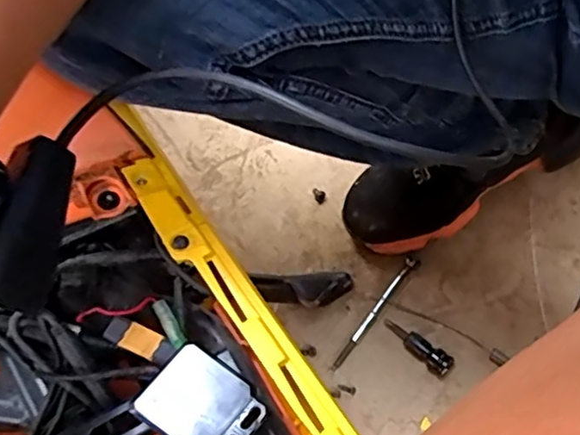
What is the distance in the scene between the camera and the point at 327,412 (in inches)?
13.19

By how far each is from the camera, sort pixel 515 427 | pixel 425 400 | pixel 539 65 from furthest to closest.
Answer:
pixel 425 400, pixel 539 65, pixel 515 427

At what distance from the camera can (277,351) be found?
13.63 inches

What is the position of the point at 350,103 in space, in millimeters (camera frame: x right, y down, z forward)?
(41, -68, 378)

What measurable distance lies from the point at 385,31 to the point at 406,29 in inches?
0.47

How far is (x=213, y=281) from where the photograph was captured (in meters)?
0.372

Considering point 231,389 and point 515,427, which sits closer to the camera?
point 515,427

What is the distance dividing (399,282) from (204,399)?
31.0cm

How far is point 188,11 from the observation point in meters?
0.289

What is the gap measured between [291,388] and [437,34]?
0.702ft

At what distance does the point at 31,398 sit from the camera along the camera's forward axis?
0.382 meters

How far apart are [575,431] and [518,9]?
0.312 meters

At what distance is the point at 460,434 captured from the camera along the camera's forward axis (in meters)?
0.109

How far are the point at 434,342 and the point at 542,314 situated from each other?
0.368 feet

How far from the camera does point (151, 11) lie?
0.941 feet

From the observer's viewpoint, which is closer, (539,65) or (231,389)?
(231,389)

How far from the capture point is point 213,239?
1.262 feet

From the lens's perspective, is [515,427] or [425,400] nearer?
[515,427]

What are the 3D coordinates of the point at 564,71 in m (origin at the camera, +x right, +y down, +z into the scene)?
(0.181, -0.096, 0.376)

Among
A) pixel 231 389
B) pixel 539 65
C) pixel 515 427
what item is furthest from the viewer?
pixel 539 65

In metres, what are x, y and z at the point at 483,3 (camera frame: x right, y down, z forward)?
(0.108, -0.116, 0.329)

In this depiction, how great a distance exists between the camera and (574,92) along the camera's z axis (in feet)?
1.251

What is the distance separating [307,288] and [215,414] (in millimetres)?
272
